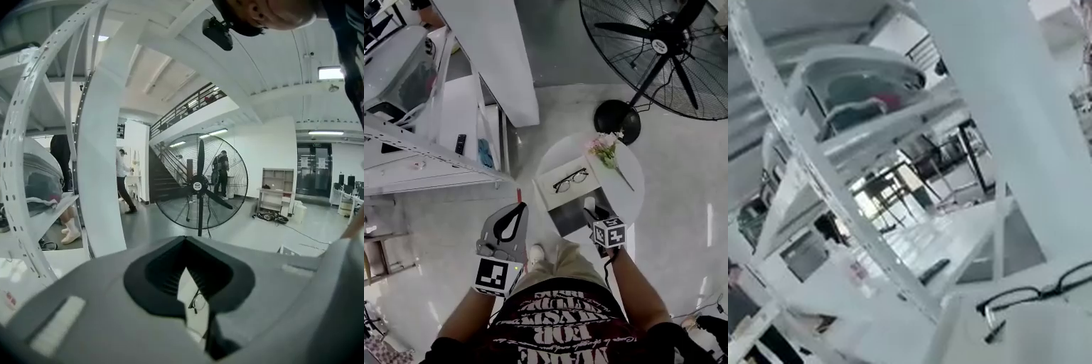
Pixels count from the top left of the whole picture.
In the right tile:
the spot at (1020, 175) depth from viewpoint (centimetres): 74.6
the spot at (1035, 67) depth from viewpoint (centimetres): 65.1
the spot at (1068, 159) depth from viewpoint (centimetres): 66.7
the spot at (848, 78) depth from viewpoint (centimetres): 68.1
